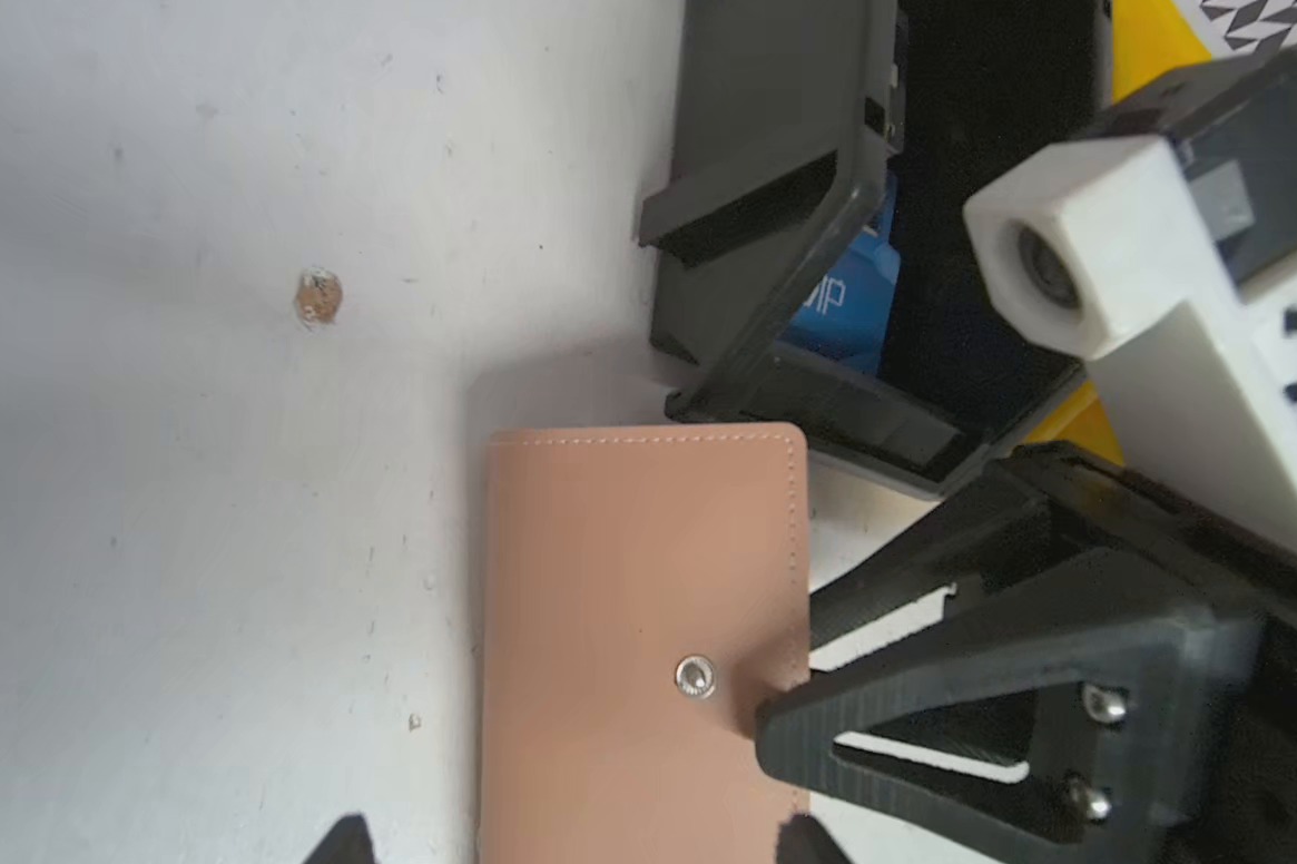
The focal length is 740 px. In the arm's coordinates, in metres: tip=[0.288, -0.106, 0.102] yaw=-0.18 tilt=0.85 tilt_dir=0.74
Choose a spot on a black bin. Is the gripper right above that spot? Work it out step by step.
Black bin: at (767, 79)
Spot straight below the gripper: (323, 713)
Gap right in the image ≈ 0.090 m
Gap up in the image ≈ 0.146 m
Image right, in the arm's axes = (cos(yaw), sin(yaw)) = (cos(-0.18), sin(-0.18)) = (0.984, -0.179)
Image up, in the arm's axes = (-sin(yaw), cos(yaw)) = (0.179, 0.984)
Move = gap right × image right + gap up × image up = 0.090 × (0.984, -0.179) + 0.146 × (0.179, 0.984) = (0.115, 0.128) m
Target = tip + move = (0.288, -0.106) + (0.115, 0.128) = (0.403, 0.022) m
Length of the move = √(0.115² + 0.128²) = 0.172 m
Lined up (within 0.02 m)? 0.172 ≥ 0.02, so no
